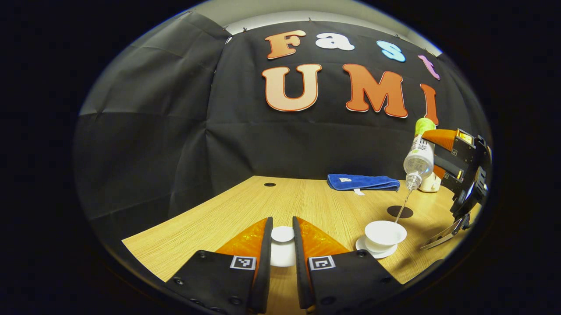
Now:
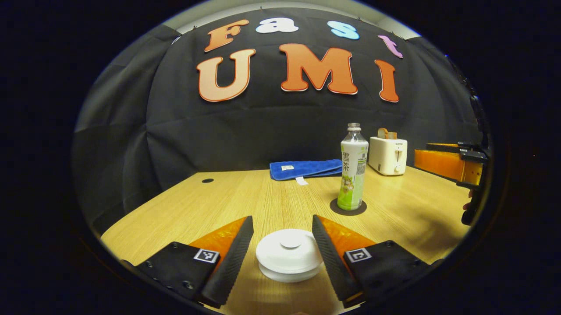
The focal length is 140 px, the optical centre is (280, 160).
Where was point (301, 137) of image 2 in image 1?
[359, 153]
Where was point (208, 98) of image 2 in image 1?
[276, 107]
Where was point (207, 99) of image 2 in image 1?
[275, 108]
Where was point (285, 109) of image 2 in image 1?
[348, 126]
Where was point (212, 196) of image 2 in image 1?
[284, 199]
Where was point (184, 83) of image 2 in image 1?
[248, 88]
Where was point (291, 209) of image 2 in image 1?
[359, 214]
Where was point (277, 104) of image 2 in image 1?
[342, 121]
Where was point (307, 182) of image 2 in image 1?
[363, 193]
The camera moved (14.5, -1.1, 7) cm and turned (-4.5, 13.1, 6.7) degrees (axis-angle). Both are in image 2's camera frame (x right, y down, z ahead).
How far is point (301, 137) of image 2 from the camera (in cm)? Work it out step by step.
Match in image 1: (359, 153)
Lens distortion: too large to triangulate
Estimated depth ≈ 64.1 cm
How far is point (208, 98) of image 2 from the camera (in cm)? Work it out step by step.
Match in image 1: (276, 107)
Lens distortion: too large to triangulate
Estimated depth ≈ 58.3 cm
